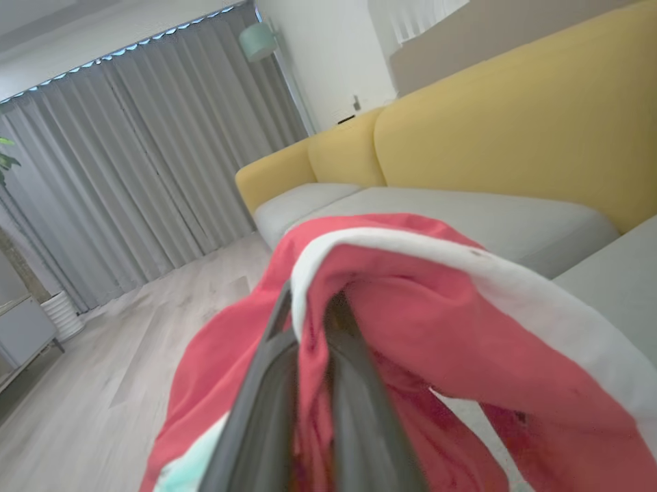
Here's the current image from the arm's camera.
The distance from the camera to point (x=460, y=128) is 3.4 feet.
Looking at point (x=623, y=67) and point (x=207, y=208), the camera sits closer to point (x=623, y=67).
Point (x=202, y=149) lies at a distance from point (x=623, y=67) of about 10.6 feet.
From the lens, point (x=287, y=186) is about 9.0 feet away.
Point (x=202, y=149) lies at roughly 10.6 feet from the camera.
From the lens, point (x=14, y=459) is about 4.0 feet away.
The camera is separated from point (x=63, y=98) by 9.3 feet.
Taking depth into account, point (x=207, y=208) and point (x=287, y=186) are 3.5 feet apart.
